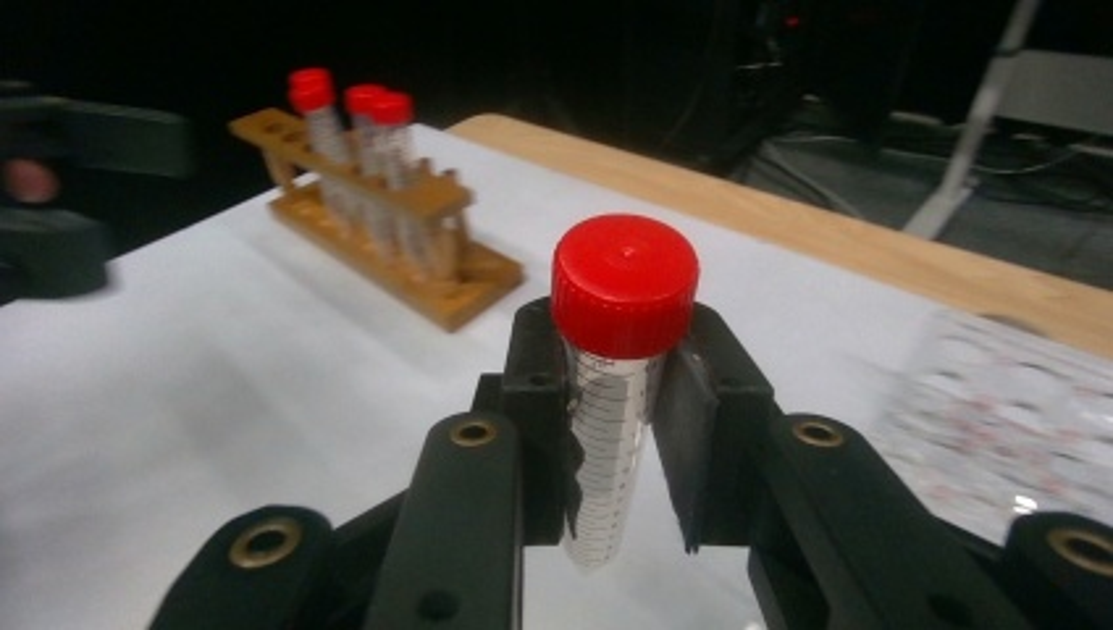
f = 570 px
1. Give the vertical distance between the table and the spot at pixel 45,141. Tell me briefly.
It's 160 mm up.
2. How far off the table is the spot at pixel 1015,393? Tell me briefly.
Its height is 69 mm.
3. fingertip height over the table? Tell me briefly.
The drop is 156 mm.
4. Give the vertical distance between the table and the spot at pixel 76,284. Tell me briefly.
It's 148 mm up.
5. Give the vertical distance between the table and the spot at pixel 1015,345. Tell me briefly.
Its height is 70 mm.
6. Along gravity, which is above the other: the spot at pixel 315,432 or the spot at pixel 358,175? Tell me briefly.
It's the spot at pixel 358,175.
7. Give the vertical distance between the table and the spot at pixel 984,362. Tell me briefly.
It's 69 mm up.
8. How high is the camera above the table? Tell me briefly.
The camera is at 235 mm.
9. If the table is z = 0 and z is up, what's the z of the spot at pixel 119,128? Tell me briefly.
Its height is 157 mm.
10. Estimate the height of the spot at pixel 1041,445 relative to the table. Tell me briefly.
Its height is 68 mm.
